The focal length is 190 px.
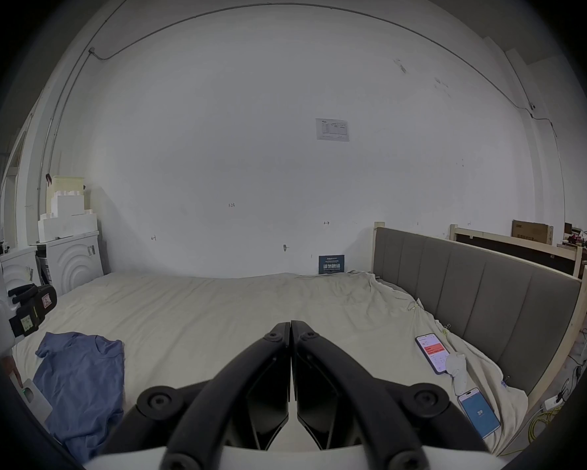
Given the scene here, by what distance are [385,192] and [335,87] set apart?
33.49 inches

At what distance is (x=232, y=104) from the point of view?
1.06 m

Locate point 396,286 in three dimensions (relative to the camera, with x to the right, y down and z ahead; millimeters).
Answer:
(486, 240, 777)

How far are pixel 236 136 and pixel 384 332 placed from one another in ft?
4.30

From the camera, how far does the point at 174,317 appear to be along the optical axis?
23.98 inches

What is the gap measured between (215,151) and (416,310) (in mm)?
1394

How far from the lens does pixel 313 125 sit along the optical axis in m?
1.11

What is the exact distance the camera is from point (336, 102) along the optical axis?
1094mm

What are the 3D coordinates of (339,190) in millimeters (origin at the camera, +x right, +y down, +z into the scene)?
(297, -287, 1176)

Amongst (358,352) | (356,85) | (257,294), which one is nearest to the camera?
(358,352)

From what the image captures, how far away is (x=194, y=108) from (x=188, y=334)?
4.614 ft

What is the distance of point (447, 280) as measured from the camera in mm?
491

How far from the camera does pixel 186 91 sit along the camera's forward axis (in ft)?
3.31

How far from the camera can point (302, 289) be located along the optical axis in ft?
3.05

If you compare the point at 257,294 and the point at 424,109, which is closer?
the point at 257,294

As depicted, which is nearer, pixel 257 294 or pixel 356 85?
pixel 257 294

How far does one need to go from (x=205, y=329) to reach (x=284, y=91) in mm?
1441

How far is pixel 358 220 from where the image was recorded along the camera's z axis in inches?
47.48

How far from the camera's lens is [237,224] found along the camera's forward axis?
1.17 metres

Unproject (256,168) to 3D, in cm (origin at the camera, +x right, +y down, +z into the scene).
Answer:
(-23.2, -42.5, 113.1)

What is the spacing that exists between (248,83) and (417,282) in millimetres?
1576

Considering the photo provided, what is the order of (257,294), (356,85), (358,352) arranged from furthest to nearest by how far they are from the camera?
(356,85), (257,294), (358,352)
